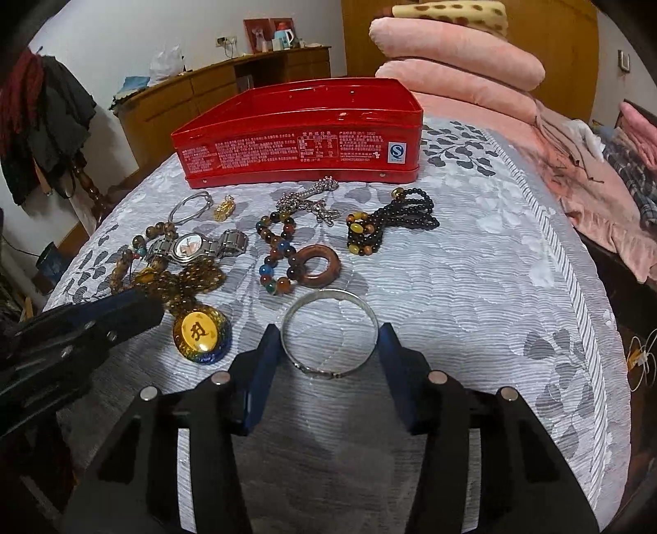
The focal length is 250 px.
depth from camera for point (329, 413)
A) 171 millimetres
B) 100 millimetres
B)
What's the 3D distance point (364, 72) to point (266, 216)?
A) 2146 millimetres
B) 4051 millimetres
B)
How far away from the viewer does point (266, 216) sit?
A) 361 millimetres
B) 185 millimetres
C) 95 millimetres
B)
